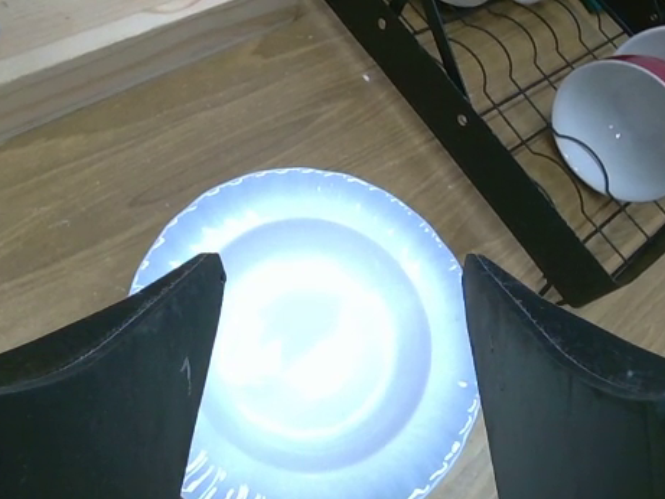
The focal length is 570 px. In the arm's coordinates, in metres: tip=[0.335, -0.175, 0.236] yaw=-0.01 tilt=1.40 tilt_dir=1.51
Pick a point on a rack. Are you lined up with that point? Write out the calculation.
Rack: pixel (479, 71)
Going straight down, the gripper lands at: (253, 399)
Error right in the image ~ 0.170 m
Error up in the image ~ 0.285 m
Image right, in the arm's axes = (cos(yaw), sin(yaw)) = (cos(-0.01), sin(-0.01)) = (1.000, -0.010)
Image up, in the arm's axes = (-sin(yaw), cos(yaw)) = (0.010, 1.000)
Move = error right * image right + error up * image up = 0.170 * (1.000, -0.010) + 0.285 * (0.010, 1.000) = (0.173, 0.283) m
New position = tip + move = (0.335, -0.175) + (0.173, 0.283) = (0.508, 0.108) m
Distance to move = sqrt(0.173**2 + 0.283**2) = 0.332 m
Lined up (within 0.02 m)? 0.332 >= 0.02, so no
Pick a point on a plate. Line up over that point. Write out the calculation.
Plate: pixel (338, 413)
Going straight down, the gripper lands at: (253, 399)
Error right in the image ~ 0.047 m
Error up in the image ~ -0.006 m
Image right, in the arm's axes = (cos(yaw), sin(yaw)) = (cos(-0.01), sin(-0.01)) = (1.000, -0.010)
Image up, in the arm's axes = (-sin(yaw), cos(yaw)) = (0.010, 1.000)
Move = error right * image right + error up * image up = 0.047 * (1.000, -0.010) + (-0.006) * (0.010, 1.000) = (0.047, -0.006) m
New position = tip + move = (0.335, -0.175) + (0.047, -0.006) = (0.382, -0.181) m
Distance to move = sqrt(0.047**2 + (-0.006)**2) = 0.047 m
Lined up already (within 0.02 m)? 0.047 >= 0.02, so no
